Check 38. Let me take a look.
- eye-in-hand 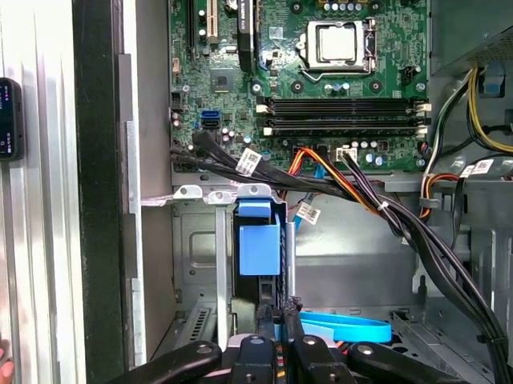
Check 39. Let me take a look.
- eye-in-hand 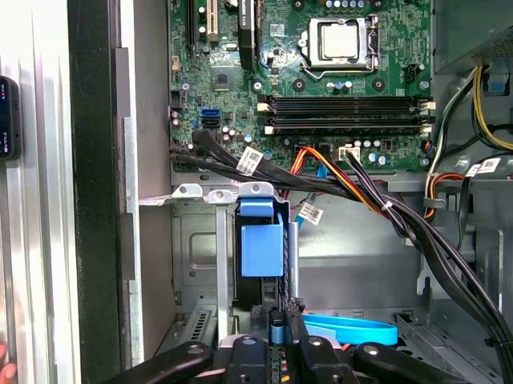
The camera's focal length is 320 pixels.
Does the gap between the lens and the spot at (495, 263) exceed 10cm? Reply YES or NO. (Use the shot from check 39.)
YES
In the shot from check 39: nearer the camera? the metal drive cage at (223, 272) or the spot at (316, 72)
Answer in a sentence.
Between the spot at (316, 72) and the metal drive cage at (223, 272), the nearer to the camera turns out to be the metal drive cage at (223, 272).
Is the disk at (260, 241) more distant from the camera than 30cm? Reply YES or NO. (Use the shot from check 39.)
NO
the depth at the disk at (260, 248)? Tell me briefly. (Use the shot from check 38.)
From the lens, the disk at (260, 248) is about 16.2cm away.
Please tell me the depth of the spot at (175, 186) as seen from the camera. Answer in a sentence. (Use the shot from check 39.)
The picture puts the spot at (175, 186) at a depth of 30.0cm.
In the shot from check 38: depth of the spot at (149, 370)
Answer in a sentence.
Seen from the camera, the spot at (149, 370) lies at a depth of 9.4cm.
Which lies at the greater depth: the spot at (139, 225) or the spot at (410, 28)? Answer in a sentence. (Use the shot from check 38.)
Comparing how far the spot at (139, 225) and the spot at (410, 28) are from the camera, the farther is the spot at (410, 28).
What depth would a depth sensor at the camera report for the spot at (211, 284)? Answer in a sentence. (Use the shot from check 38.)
Along the camera's viewing axis, the spot at (211, 284) is 31.9cm out.
